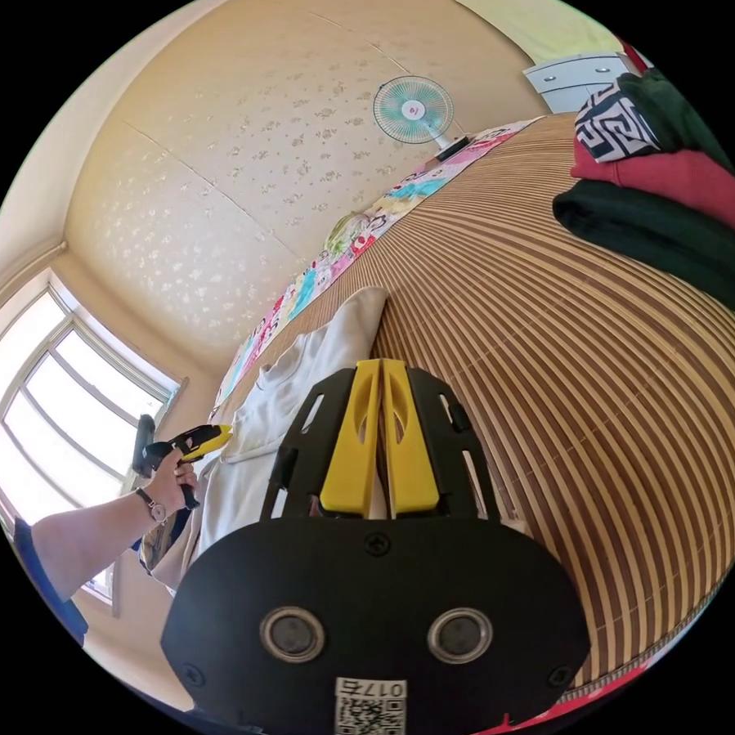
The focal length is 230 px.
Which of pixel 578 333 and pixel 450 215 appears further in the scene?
pixel 450 215

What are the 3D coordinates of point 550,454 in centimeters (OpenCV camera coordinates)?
(11.5, 5.5, 10.9)

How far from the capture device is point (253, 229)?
1.40 m

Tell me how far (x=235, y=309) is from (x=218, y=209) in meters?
0.86

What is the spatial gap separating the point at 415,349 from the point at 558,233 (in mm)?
242

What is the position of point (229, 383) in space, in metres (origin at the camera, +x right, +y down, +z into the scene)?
(-0.967, 0.106, 1.428)

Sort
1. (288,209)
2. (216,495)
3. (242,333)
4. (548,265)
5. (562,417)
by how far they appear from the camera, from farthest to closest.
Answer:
(242,333) > (288,209) > (216,495) > (548,265) > (562,417)

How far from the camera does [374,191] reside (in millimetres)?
1329

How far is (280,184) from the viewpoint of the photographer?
122.4cm

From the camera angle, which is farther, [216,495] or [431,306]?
[216,495]

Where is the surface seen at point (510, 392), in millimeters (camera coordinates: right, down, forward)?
(110, 19, 154)

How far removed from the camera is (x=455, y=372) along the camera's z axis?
20.5 centimetres

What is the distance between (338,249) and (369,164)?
2.511 ft

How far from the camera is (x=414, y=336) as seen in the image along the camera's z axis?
0.28 metres

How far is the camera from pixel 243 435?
1.574 feet

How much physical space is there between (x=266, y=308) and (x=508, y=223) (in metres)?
1.93

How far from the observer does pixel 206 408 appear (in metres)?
1.87

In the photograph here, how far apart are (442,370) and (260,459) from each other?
36.7 centimetres

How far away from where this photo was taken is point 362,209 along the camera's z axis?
140.9cm

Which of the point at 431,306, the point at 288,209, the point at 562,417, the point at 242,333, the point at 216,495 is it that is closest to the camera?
the point at 562,417

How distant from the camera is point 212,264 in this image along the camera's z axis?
1.51 meters

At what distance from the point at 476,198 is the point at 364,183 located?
50.65 inches
